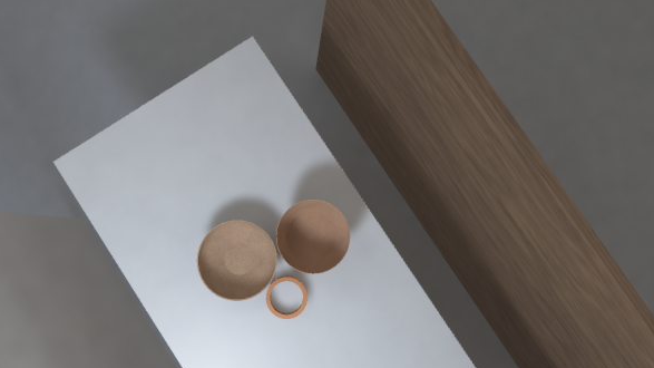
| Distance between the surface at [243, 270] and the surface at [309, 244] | 17 centimetres |
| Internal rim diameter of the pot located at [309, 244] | 16 centimetres |
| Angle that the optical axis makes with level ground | 82° |
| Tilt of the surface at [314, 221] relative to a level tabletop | 0° |
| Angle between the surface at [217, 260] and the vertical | 60° |
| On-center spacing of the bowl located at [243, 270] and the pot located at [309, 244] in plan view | 18 centimetres |
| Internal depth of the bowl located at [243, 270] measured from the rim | 6 centimetres |
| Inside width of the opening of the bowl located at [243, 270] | 17 centimetres |
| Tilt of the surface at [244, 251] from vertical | 89° |
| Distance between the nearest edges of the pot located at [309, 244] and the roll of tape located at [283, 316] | 4 centimetres |
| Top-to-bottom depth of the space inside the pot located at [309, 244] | 9 centimetres |
